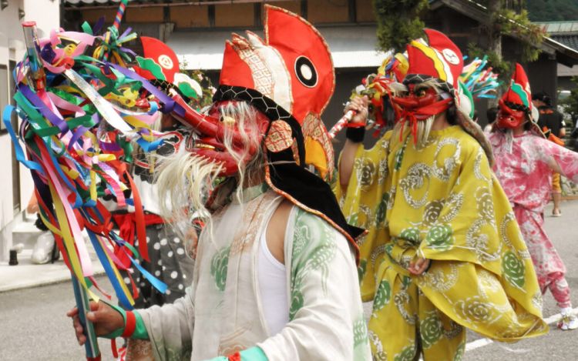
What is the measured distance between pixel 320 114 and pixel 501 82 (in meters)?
11.7

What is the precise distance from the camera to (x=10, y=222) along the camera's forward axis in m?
10.6

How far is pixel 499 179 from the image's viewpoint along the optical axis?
733 cm

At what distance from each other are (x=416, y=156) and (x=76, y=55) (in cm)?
287

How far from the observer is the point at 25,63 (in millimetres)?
2227

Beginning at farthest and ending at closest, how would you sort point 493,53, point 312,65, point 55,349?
point 493,53 → point 55,349 → point 312,65

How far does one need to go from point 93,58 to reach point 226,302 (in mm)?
765

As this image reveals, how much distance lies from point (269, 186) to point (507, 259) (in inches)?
113

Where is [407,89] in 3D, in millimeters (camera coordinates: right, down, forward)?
(656, -504, 4926)

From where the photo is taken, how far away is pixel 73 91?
2314 millimetres

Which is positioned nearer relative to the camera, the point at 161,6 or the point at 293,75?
the point at 293,75

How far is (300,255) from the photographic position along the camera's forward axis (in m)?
2.33

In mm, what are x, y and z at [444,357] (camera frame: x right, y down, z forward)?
(807, 922, 4617)

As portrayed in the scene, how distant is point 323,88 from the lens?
267 centimetres

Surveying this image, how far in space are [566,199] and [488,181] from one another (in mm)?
12903

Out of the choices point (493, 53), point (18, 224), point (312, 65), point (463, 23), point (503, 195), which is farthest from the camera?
point (463, 23)

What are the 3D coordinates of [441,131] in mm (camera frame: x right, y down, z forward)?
(834, -270, 4867)

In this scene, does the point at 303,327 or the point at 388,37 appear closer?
the point at 303,327

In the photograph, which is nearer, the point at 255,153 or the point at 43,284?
the point at 255,153

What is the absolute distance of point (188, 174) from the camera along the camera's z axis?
2.41 metres

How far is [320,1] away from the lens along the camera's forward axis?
2009cm

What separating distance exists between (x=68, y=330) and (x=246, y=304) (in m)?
5.09

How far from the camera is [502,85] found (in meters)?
15.7
